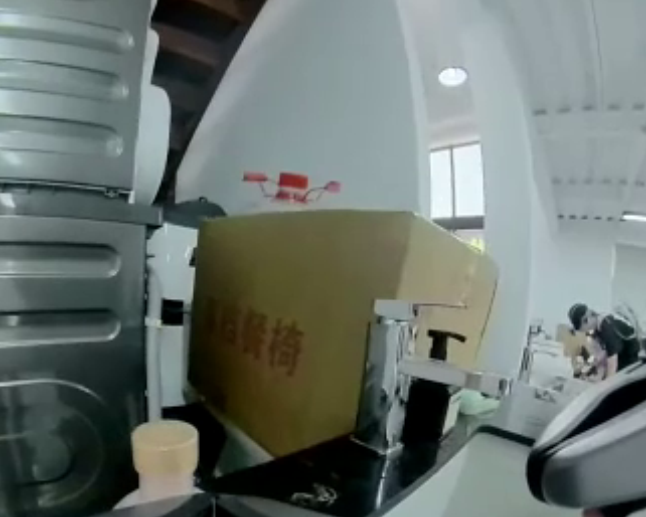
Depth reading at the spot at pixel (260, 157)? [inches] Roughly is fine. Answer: 60
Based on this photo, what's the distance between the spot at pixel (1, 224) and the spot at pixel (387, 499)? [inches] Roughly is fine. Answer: 21
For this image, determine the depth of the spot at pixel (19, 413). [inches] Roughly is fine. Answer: 9
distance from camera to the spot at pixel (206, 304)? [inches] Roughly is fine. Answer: 27
